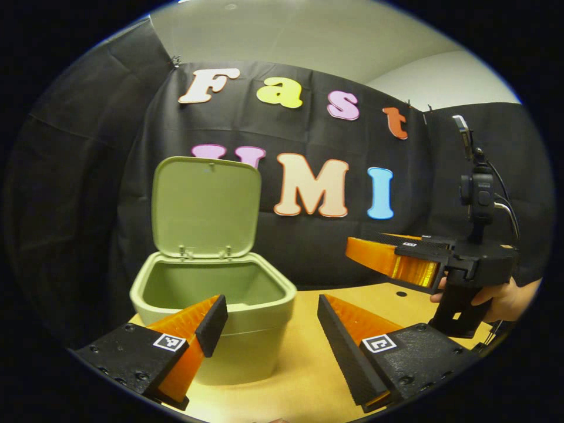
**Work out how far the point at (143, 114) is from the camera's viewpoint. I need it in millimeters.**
It's about 556 millimeters away.

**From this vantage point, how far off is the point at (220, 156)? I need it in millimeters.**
About 686 millimeters from the camera.

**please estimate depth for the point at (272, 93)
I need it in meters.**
0.716 meters or so.

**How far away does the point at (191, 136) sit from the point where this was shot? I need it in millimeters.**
It's roughly 656 millimeters from the lens.

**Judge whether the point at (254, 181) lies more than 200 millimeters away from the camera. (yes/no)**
Yes.

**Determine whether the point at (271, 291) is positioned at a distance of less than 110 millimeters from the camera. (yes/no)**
No.

